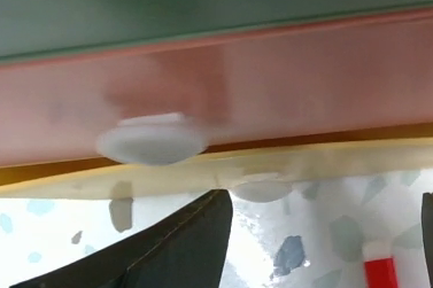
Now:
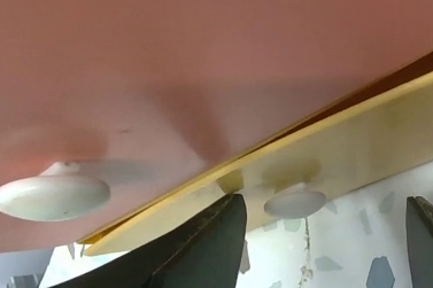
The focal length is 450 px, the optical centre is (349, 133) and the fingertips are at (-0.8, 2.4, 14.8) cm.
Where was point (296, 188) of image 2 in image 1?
[268, 176]
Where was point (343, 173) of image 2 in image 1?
[301, 171]
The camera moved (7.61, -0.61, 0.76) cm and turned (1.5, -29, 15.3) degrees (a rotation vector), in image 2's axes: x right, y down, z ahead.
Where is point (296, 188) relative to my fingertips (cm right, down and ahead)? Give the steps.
Match in image 1: (268, 176)
Lens distortion: small
With the camera's turn undone = (268, 176) rotated by (-1.5, 29, -15.3) degrees = (517, 179)
Parallax in x = 517 − 296 = 221 px
Pixels from centre = 517 − 349 = 168 px
Depth = (focal length × move right − pixels from centre × move ahead) / parallax = (450 × 7.61 − 168 × 0.76) / 221 = (3424.5 − 127.68) / 221 = 3296.82 / 221 = 14.9 cm
Right of the camera = (x − centre x) × depth / focal length = (296 − 349) × 14.9 / 450 = -1.8 cm
Down from the camera = (y − centre y) × depth / focal length = (188 − 133) × 14.9 / 450 = 1.8 cm
From the fingertips = (right, down, depth) − fingertips = (-1.8, 1.8, 14.9) − (-0.8, 2.4, 14.8) = (-1.0, -0.6, 0.1) cm
Would the fingertips close on that exact spot? maybe
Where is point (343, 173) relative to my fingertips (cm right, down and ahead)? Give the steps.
Match in image 1: (301, 171)
Lens distortion: small
With the camera's turn undone = (301, 171) rotated by (-1.5, 29, -15.3) degrees = (552, 166)
Parallax in x = 552 − 343 = 209 px
Pixels from centre = 552 − 349 = 203 px
Depth = (focal length × move right − pixels from centre × move ahead) / parallax = (450 × 7.61 − 203 × 0.76) / 209 = (3424.5 − 154.28) / 209 = 3270.22 / 209 = 15.6 cm
Right of the camera = (x − centre x) × depth / focal length = (343 − 349) × 15.6 / 450 = -0.2 cm
Down from the camera = (y − centre y) × depth / focal length = (173 − 133) × 15.6 / 450 = 1.4 cm
From the fingertips = (right, down, depth) − fingertips = (-0.2, 1.4, 15.6) − (-0.8, 2.4, 14.8) = (0.6, -1.0, 0.8) cm
Would the fingertips close on that exact spot? maybe
